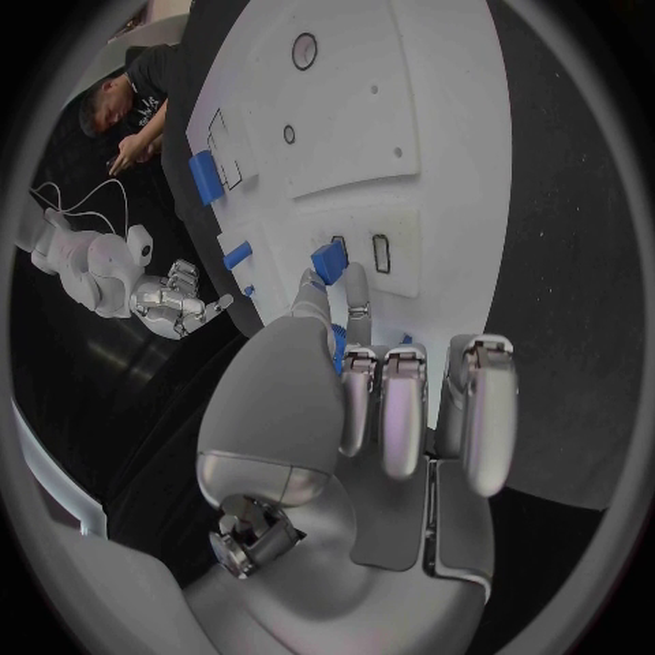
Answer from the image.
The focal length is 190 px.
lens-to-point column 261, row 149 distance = 0.140 m.
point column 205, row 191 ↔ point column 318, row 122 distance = 0.194 m.
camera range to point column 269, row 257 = 0.225 m.
